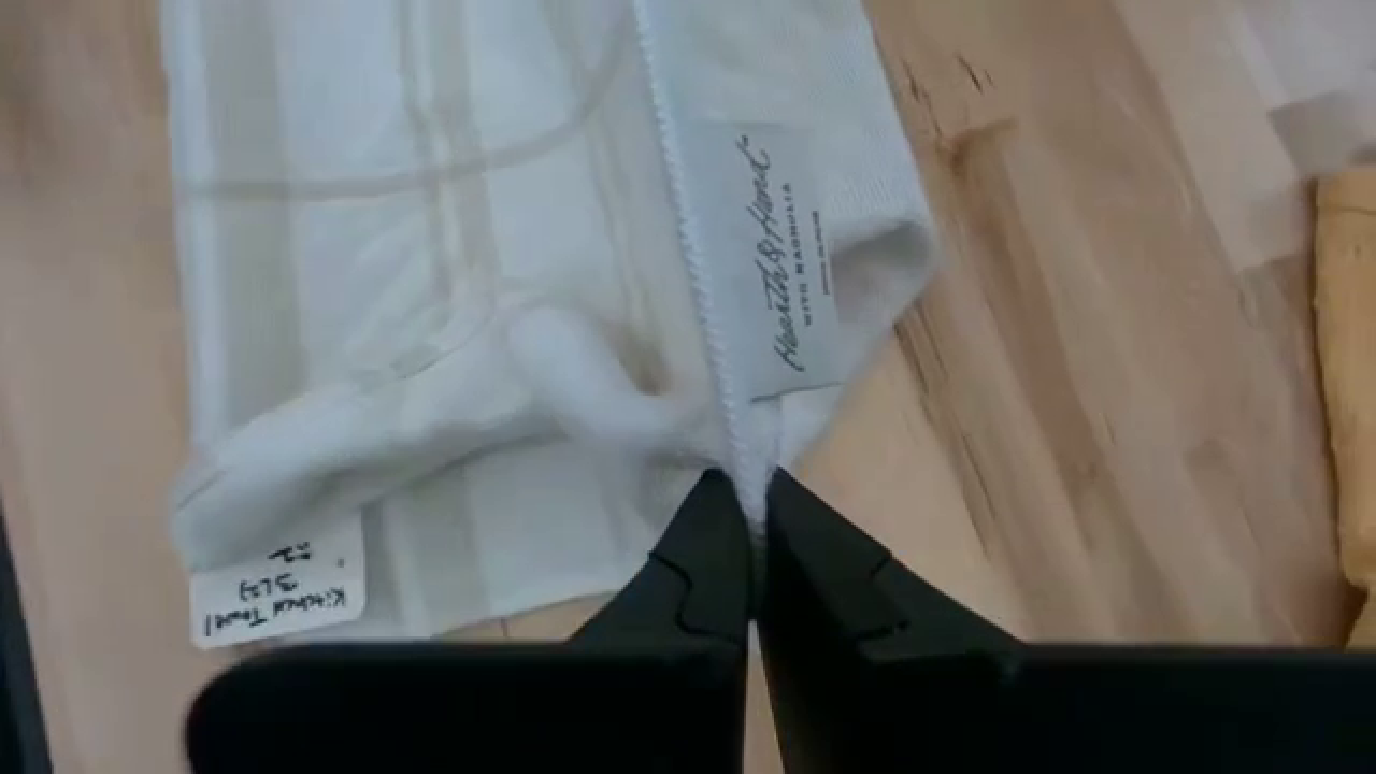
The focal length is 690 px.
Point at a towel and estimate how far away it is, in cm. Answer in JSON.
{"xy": [366, 347], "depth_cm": 21.1}
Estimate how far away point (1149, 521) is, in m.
0.22
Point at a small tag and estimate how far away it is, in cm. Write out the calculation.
Position in the image: (289, 592)
Opposite edges: (191, 602), (363, 565)
Size in pixels = sqrt((363 - 191)^2 + (602 - 565)^2) = 176 px
Physical size: about 5.0 cm
Depth = focal length * physical size / size in pixels = 690 * 5.0 / 176 = 19.6 cm
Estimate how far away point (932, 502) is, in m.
0.22
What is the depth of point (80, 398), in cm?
21.0
